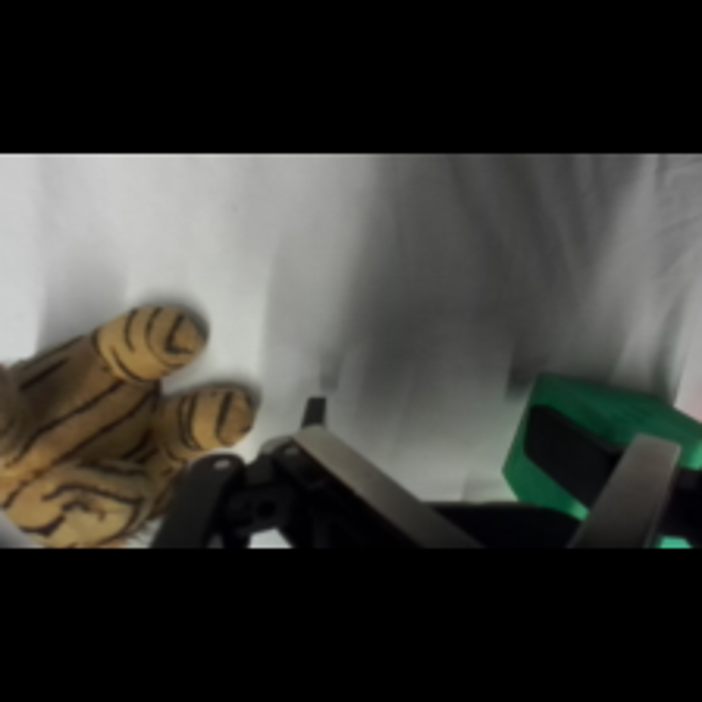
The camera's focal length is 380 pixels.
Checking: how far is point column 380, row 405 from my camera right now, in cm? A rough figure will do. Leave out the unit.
18
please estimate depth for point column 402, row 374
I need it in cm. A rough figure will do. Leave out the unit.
17
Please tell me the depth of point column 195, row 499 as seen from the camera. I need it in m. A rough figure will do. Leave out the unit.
0.09
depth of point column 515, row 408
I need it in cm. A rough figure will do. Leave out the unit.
18
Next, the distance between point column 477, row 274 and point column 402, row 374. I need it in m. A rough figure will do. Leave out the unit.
0.05
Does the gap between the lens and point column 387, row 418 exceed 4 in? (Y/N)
Y
